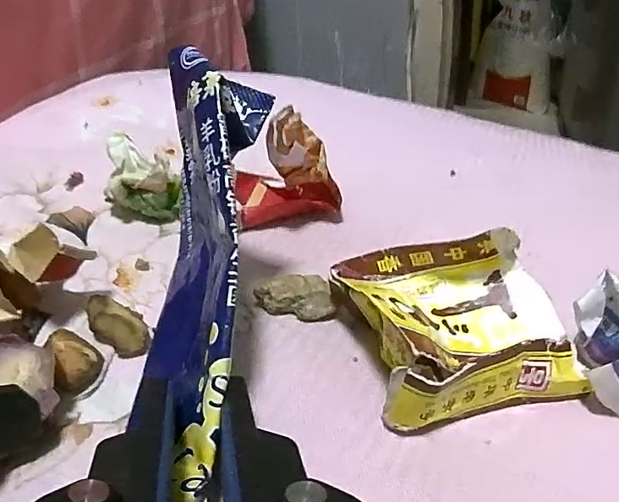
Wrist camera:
**Question:** Which is closer to the camera if you compare the spot at (145, 10) and the spot at (204, 46)?
**Answer:** the spot at (145, 10)

**Question:** whats closer to the camera the spot at (214, 133) or the spot at (103, 152)
**Answer:** the spot at (214, 133)

**Question:** Less than 21 centimetres from the camera: is that where the spot at (524, 294) is?
**Answer:** yes

**Question:** Going by depth from the camera, is the spot at (46, 420) the nearer one relative to the spot at (5, 244)?
**Answer:** yes

